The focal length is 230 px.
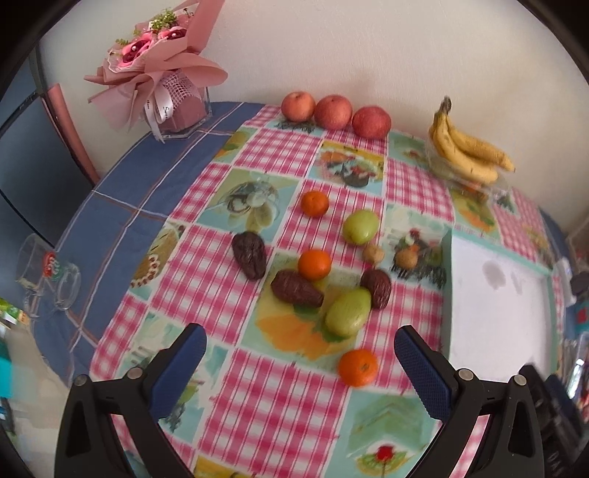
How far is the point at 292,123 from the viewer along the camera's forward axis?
16.05 inches

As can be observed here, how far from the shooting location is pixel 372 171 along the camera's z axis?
0.335m

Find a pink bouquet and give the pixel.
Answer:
(162,80)

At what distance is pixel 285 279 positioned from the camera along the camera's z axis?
220mm

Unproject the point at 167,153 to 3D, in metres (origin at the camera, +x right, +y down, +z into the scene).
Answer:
(-0.264, -0.212, 0.365)

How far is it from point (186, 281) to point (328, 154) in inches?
11.47

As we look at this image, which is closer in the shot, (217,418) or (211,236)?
(217,418)

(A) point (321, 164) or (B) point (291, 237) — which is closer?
(B) point (291, 237)

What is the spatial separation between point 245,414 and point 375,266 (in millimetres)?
219

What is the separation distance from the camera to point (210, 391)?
7.35 inches

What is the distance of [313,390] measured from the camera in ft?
0.637

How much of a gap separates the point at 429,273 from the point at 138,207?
44.9 centimetres

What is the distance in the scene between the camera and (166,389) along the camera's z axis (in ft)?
0.206

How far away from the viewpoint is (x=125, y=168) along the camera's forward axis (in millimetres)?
352

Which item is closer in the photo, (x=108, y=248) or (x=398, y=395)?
(x=398, y=395)

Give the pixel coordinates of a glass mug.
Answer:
(47,272)

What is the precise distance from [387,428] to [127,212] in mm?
471

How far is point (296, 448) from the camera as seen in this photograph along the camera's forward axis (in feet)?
0.527

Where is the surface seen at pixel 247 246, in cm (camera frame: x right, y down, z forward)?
(-5.3, -1.3, 23.5)
